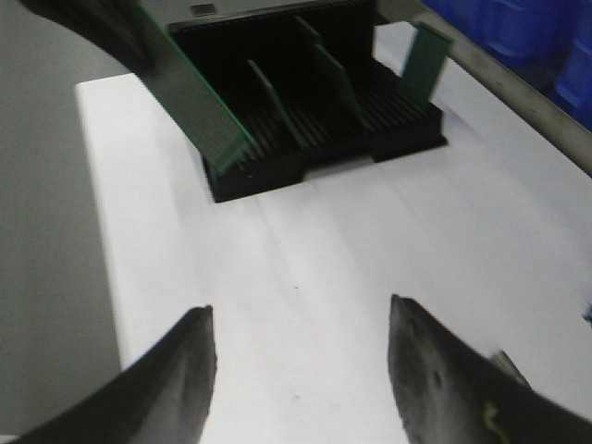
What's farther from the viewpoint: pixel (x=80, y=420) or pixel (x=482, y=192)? pixel (x=482, y=192)
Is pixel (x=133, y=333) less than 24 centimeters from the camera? no
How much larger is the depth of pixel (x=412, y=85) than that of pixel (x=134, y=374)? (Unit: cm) 43 centimeters
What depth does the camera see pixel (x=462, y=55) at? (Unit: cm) 62 centimeters
